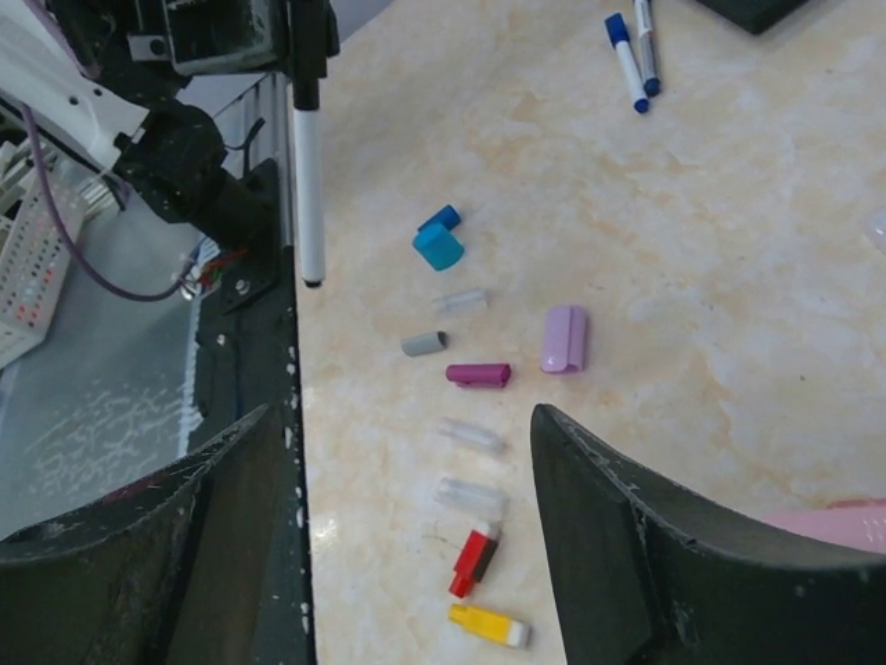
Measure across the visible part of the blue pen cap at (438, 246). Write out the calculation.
Physical size ≈ 3.4 cm
Edges: (422, 230), (455, 263)
Apparent size = √((455 − 422)² + (263 − 230)²) = 47 px
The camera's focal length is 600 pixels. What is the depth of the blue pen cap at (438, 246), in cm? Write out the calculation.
Depth = focal length × physical size / apparent size = 600 × 3.4 / 47 = 43.4 cm
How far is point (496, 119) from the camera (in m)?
0.486
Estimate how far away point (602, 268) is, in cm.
36.1
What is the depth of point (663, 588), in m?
0.072
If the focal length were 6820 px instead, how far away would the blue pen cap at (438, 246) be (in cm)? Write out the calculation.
Depth = focal length × physical size / apparent size = 6820 × 3.4 / 47 = 493.4 cm
